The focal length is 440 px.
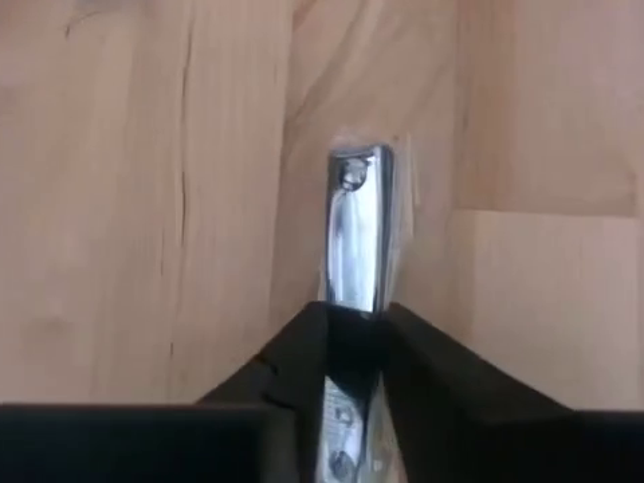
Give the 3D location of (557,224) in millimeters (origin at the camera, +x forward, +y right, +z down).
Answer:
(100, 55, -4)

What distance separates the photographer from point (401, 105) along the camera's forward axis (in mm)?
105

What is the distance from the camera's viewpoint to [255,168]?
106 millimetres

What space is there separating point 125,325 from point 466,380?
0.078 metres

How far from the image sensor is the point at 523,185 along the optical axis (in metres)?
0.101

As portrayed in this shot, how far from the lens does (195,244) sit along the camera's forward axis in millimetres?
105

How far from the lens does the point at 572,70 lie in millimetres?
104

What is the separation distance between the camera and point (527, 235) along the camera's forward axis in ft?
0.329

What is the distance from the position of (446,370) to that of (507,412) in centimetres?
1.3

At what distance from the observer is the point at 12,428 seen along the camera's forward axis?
0.034m

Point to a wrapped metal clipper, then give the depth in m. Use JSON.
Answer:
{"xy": [357, 235], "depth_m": 0.091}

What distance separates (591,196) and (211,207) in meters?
0.089

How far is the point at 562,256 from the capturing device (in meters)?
0.099

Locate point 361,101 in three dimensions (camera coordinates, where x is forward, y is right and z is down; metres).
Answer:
(0.106, 0.010, -0.034)

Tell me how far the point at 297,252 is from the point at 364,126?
1.37 inches
